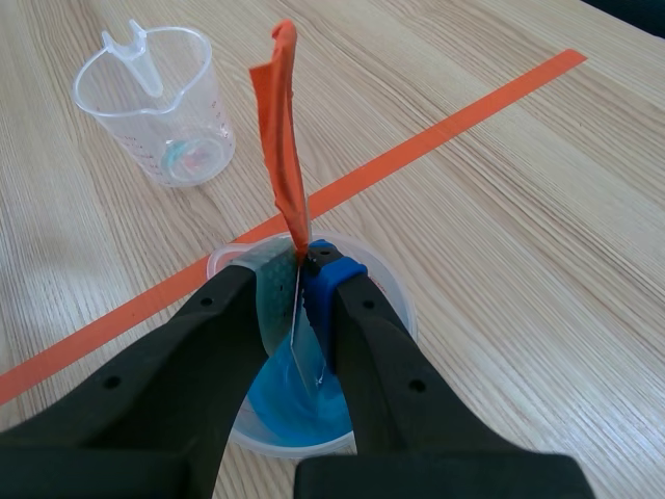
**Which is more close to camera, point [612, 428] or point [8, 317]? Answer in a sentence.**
Comparing how far point [612, 428] and point [8, 317] are from the camera, the nearer is point [612, 428].

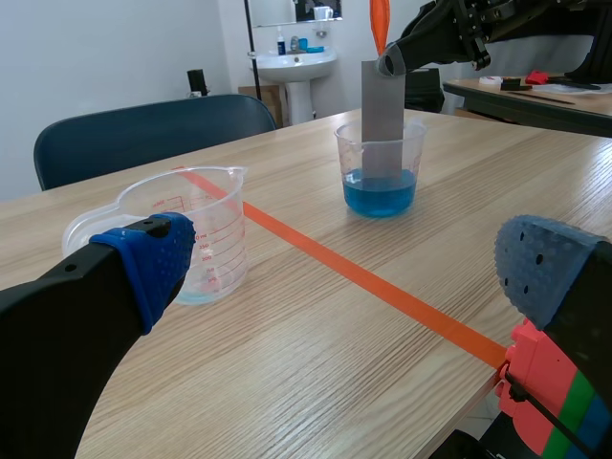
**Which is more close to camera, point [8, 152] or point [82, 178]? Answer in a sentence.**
Comparing how far point [8, 152] and point [82, 178] are from the camera, the nearer is point [82, 178].

